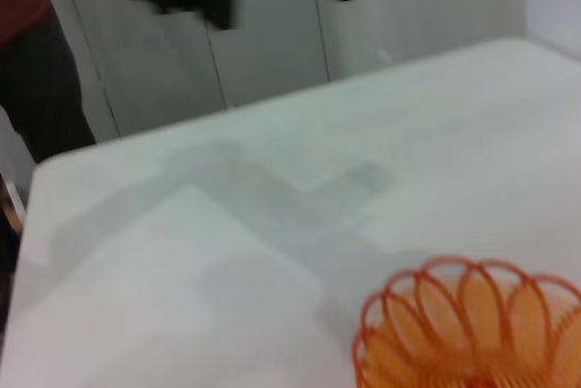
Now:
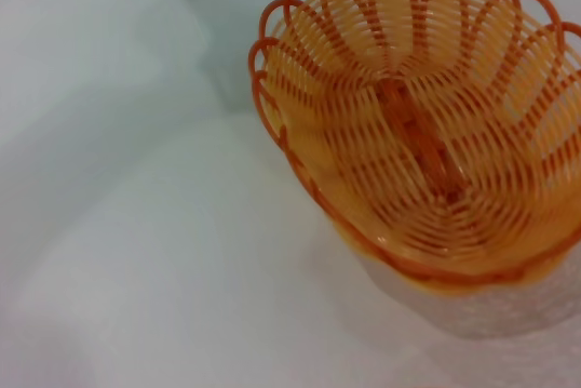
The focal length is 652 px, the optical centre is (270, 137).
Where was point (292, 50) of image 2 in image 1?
[390, 341]
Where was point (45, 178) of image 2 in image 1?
out of view
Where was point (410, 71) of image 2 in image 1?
[499, 370]
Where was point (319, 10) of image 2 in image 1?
[413, 304]
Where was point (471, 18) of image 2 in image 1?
[554, 328]
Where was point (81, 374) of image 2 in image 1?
out of view
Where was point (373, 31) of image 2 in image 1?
[463, 327]
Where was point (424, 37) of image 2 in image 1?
[510, 338]
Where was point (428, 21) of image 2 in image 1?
[513, 324]
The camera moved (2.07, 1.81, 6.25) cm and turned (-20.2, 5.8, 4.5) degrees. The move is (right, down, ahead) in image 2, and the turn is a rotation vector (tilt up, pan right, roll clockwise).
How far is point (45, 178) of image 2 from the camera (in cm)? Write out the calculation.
Match in image 1: out of view, so can't triangulate
Depth ≈ 35.0 cm
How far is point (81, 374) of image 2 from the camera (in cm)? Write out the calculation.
Match in image 1: out of view, so can't triangulate
Depth ≈ 27.3 cm
